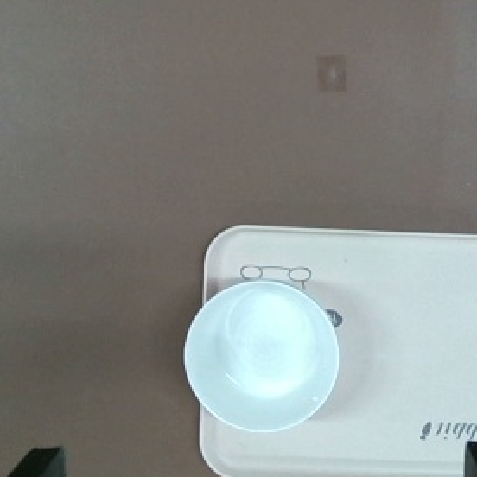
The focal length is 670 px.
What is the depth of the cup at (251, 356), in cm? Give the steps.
Real span ≈ 11.8 cm
Edges: (185, 356), (337, 356)
Apparent span = 337 - 185 = 152 px
Distance from the camera = focal length * real span / apparent span = 670 * 11.8 / 152 = 52.0 cm
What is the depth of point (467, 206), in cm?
56.4
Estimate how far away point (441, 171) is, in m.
0.561
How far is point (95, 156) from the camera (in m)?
0.560
